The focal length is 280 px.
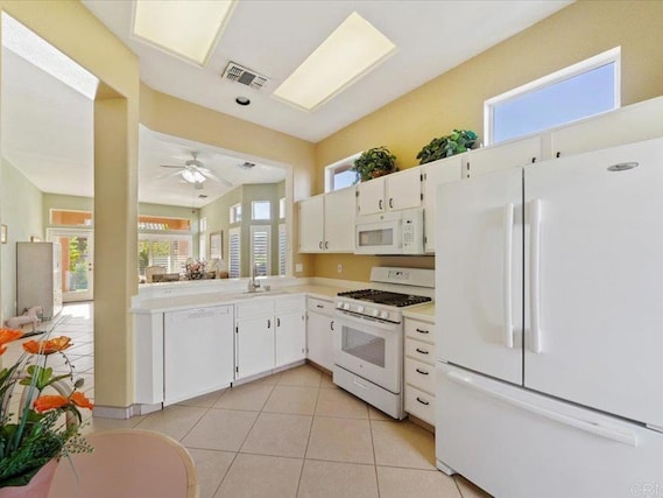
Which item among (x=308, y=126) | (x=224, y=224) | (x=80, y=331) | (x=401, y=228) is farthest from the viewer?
(x=224, y=224)

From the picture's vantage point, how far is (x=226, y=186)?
609cm

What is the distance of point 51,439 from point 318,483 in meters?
1.62

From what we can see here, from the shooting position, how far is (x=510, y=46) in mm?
2309

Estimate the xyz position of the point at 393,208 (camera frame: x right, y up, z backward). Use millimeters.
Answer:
(596, 403, -2766)

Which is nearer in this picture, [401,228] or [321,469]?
[321,469]

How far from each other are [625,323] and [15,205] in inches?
333

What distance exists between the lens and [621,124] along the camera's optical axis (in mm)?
1579

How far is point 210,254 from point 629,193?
9182mm

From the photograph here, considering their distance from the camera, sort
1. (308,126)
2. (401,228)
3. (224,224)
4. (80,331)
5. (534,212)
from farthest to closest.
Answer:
(224,224) → (80,331) → (308,126) → (401,228) → (534,212)

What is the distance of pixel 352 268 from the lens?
3652mm

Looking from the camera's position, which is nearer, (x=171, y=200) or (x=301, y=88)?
(x=301, y=88)

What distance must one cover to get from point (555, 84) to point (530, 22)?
0.50m

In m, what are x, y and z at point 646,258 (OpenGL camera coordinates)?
(1.24, -0.04, -1.17)

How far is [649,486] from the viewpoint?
1.16 meters

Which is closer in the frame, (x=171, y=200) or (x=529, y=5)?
(x=529, y=5)

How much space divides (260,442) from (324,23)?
319 centimetres

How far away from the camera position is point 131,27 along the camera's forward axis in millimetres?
2029

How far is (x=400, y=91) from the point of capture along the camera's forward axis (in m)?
3.00

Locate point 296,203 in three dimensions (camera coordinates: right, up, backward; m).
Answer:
(-0.53, 0.67, -4.06)

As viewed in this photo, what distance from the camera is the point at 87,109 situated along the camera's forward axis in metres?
3.07

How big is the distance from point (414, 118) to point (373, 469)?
311cm

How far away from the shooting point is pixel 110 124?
88.8 inches
